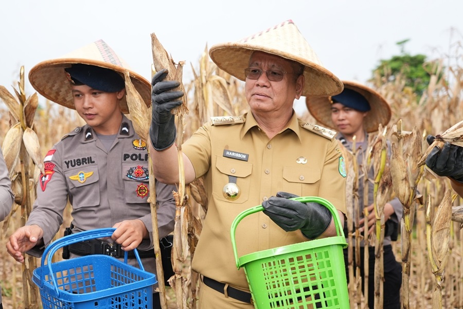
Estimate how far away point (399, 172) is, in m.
2.07
